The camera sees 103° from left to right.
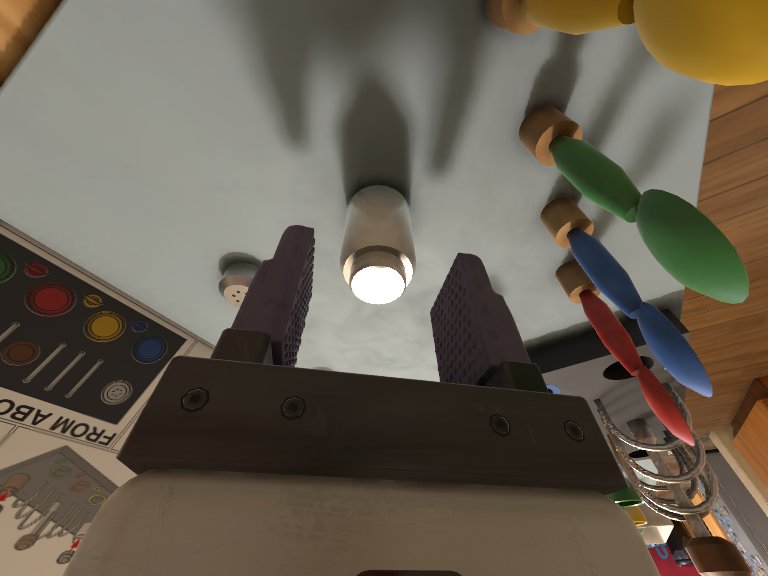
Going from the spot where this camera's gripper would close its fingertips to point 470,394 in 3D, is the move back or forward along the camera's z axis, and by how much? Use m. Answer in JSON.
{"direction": "back", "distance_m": 0.062}

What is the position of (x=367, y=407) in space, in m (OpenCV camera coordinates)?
(-0.003, 0.024, 0.062)

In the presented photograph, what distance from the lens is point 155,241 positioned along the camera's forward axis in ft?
0.59

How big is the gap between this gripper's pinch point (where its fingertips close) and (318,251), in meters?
0.07

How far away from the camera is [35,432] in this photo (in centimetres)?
18.4

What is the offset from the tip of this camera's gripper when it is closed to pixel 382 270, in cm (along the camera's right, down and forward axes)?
(0.1, -0.1, -1.1)

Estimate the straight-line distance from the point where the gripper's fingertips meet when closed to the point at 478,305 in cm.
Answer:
4.6

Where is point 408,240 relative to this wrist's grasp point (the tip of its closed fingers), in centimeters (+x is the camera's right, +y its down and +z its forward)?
(1.2, -1.5, 0.0)

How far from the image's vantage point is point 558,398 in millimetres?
73

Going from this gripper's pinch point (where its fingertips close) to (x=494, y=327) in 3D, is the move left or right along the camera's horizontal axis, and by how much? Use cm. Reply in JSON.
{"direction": "right", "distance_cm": 3.6}

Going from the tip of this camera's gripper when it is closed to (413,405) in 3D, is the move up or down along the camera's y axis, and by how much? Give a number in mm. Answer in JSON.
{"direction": "down", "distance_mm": 30}

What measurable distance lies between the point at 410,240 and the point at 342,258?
1.21 inches

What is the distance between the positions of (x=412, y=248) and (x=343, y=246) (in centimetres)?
3.0

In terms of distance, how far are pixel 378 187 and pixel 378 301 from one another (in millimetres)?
60

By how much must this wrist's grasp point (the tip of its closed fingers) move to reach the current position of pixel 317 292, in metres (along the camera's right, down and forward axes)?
(-0.044, 0.009, 0.080)

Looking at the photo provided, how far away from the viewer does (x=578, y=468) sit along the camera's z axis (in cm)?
6.2

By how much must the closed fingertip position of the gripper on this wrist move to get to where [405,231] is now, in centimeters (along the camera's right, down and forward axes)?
(1.1, -1.9, 0.3)

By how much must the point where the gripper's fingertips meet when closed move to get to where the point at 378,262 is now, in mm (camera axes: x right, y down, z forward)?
(0, -4, -12)

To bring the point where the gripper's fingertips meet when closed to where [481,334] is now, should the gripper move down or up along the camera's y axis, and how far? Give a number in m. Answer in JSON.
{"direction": "down", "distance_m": 0.020}

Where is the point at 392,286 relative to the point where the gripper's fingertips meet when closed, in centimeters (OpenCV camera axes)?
(0.5, 0.5, -0.4)
